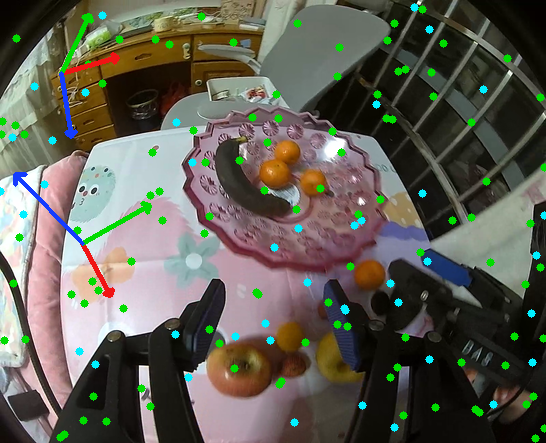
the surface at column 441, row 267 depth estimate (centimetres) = 15
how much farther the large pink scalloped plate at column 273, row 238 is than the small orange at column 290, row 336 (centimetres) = 5
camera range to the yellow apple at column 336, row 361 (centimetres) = 18
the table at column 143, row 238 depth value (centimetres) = 24
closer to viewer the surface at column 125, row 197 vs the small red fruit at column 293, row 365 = small red fruit at column 293, row 365
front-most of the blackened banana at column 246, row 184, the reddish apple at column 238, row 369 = reddish apple
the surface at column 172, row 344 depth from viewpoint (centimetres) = 7
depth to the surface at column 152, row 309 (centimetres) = 21
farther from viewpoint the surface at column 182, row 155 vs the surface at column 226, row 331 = surface at column 182, row 155
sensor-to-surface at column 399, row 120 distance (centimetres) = 46
